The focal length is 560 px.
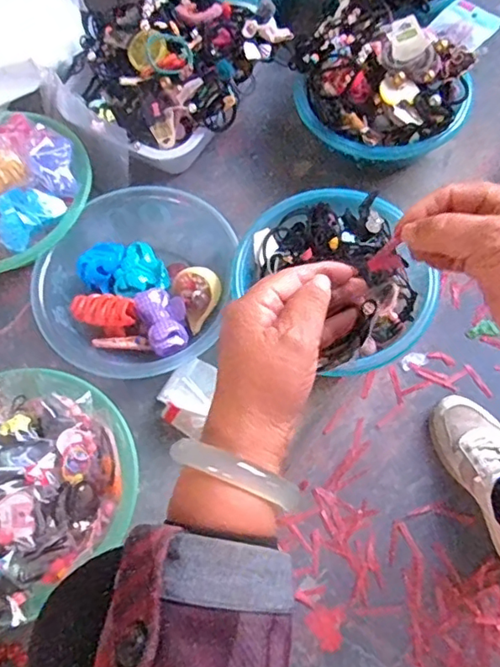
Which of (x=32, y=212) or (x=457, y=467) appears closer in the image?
(x=32, y=212)

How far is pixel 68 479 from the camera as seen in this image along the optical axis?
55.9cm

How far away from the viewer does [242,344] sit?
0.989ft

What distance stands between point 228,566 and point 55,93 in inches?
26.39

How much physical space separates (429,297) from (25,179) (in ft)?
1.607

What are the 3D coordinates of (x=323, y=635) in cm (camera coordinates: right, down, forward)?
(9.5, 38.7, 72.4)

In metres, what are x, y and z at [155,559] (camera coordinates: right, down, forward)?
(-0.045, 0.109, 0.274)

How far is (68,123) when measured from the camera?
2.430 ft

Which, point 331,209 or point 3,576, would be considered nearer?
point 3,576

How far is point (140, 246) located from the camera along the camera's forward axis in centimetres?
70.4

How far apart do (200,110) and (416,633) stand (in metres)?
0.718

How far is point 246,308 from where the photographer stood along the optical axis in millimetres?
314

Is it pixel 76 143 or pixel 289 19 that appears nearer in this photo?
pixel 76 143

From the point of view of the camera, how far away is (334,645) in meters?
0.719

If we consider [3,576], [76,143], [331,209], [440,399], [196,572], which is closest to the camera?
[196,572]

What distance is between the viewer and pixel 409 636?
71.4cm

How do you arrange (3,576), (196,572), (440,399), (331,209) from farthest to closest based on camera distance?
(440,399), (331,209), (3,576), (196,572)

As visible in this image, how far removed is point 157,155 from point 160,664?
602 mm

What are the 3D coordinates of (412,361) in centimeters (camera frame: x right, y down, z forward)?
(24.8, 4.2, 84.8)

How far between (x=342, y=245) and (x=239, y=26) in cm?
34.1

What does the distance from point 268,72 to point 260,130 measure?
93 mm

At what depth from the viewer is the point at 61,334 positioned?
0.647m

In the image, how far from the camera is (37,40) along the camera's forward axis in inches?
30.93
